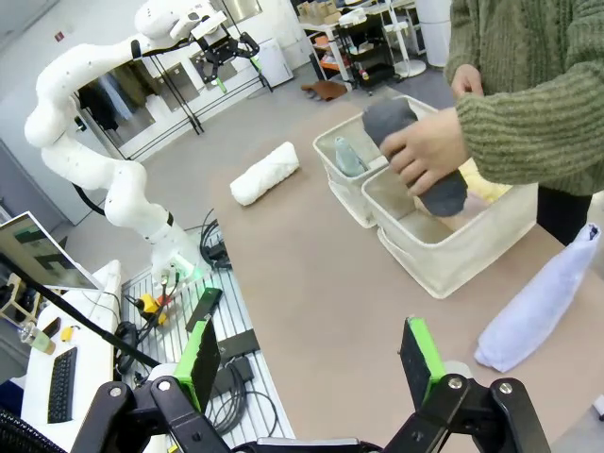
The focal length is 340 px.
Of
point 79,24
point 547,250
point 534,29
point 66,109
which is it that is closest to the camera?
point 534,29

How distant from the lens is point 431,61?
291.6cm

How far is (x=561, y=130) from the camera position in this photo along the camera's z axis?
29.3cm

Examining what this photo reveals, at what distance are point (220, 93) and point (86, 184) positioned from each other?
12.325 feet

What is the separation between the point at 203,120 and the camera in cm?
426.9

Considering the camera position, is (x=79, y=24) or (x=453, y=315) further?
(x=79, y=24)

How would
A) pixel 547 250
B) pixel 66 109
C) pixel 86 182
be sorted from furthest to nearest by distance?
pixel 86 182 → pixel 66 109 → pixel 547 250

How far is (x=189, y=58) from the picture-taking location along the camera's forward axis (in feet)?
12.206

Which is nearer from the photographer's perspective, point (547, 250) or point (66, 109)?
point (547, 250)

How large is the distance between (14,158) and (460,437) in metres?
5.324

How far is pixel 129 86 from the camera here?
3.531 meters

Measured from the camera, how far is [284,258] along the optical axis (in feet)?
2.567

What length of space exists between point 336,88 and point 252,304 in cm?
316.7

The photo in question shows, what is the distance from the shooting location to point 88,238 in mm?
3503

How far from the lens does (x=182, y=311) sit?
39.45 inches

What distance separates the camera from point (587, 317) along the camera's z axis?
416mm

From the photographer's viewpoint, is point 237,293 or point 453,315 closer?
point 453,315

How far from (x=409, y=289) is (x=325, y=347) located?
187mm

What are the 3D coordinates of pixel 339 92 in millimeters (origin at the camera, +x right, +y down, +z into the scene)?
(374, -1442, 3276)

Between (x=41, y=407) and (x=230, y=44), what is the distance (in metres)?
1.286

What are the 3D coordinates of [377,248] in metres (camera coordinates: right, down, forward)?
(0.156, 0.029, 0.698)

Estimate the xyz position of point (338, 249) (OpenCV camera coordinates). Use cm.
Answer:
(7.7, 3.3, 73.7)

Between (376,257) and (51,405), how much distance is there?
1.128 m
